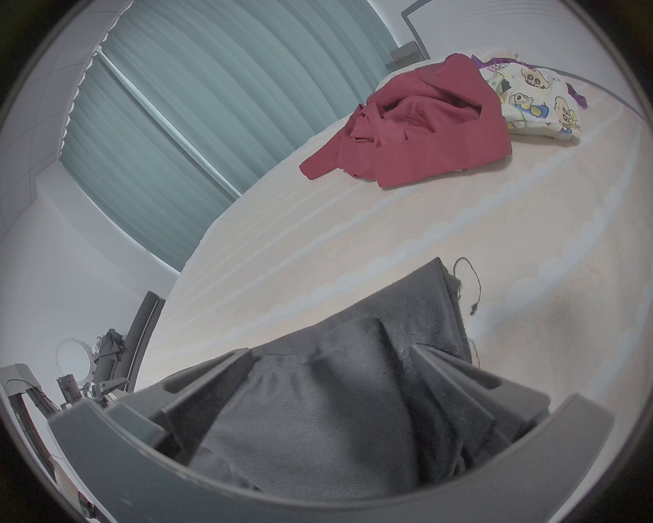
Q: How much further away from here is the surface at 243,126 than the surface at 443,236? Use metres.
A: 0.937 meters
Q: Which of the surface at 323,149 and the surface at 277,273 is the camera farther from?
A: the surface at 323,149
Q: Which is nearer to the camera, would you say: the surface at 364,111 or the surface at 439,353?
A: the surface at 439,353
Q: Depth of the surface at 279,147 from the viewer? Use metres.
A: 1.219 meters
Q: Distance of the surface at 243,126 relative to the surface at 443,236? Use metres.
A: 1.560 meters
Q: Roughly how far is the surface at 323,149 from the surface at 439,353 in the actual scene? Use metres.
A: 0.371 meters
